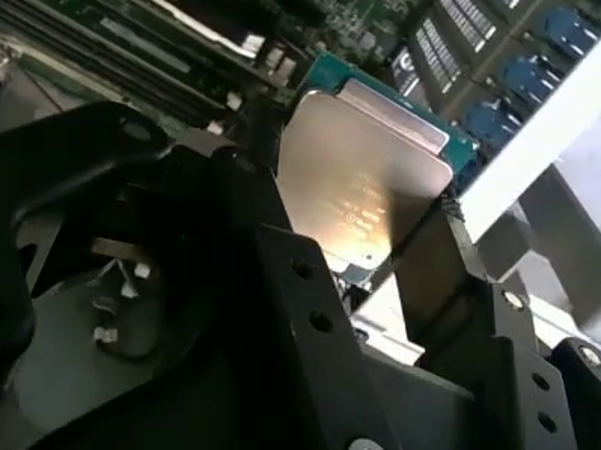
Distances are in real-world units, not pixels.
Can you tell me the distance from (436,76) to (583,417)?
0.580ft

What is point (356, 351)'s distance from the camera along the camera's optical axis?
77mm

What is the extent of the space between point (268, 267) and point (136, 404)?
2.6 centimetres

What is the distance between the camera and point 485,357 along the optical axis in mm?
101

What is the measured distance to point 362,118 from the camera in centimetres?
13.4

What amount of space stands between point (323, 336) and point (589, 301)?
23.7cm

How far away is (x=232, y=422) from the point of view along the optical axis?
72 millimetres

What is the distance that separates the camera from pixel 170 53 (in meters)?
0.322

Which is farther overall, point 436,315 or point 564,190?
point 564,190

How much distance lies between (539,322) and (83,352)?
12.99 inches

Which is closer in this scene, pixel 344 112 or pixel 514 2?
pixel 344 112

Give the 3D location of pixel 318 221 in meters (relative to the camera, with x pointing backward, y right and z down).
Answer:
(-0.150, 0.005, -0.001)

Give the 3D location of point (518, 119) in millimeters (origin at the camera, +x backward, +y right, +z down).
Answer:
(-204, 77, -37)

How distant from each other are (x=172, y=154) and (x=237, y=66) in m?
0.226

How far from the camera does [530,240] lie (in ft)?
1.239

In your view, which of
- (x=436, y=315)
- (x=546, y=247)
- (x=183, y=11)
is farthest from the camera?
(x=546, y=247)

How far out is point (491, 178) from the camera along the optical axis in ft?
0.622

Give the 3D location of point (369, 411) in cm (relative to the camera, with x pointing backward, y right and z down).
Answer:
(-6.9, 0.8, 2.1)

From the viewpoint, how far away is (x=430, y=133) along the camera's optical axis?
0.450ft

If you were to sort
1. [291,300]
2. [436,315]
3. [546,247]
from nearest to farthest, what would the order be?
[291,300] → [436,315] → [546,247]

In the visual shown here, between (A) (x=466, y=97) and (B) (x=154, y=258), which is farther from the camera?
(A) (x=466, y=97)

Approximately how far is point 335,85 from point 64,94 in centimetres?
25.2

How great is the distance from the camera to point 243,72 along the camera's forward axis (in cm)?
32.7
